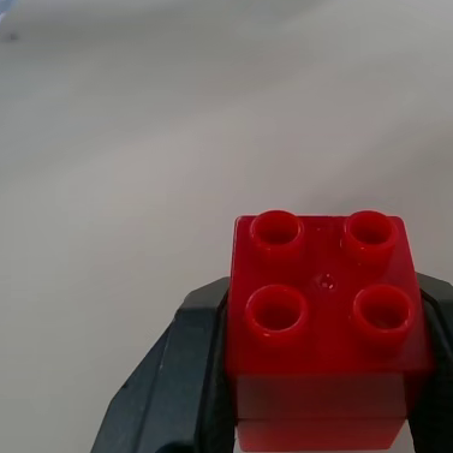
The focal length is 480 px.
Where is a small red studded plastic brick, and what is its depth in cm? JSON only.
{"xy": [328, 329], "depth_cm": 7.2}
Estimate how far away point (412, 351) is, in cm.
7.0
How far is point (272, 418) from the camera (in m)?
0.078
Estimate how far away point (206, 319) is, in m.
0.072
